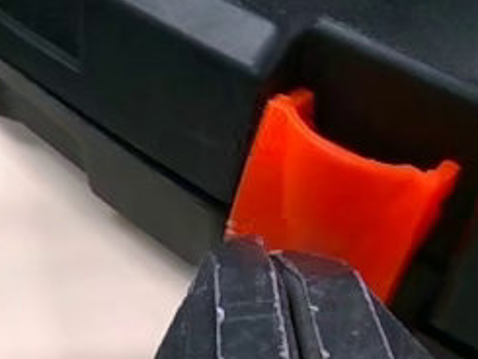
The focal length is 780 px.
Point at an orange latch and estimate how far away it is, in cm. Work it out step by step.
Pixel: (354, 186)
Endpoints: (248, 155), (430, 231)
Size in pixels = √((430 − 248)² + (231 − 155)²) = 197 px
Real size ≈ 2.8 cm
Depth = focal length × real size ÷ size in pixels = 780 × 2.8 ÷ 197 = 11.1 cm
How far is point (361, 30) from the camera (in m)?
0.11
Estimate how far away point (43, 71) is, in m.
0.15
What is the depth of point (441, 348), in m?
0.11
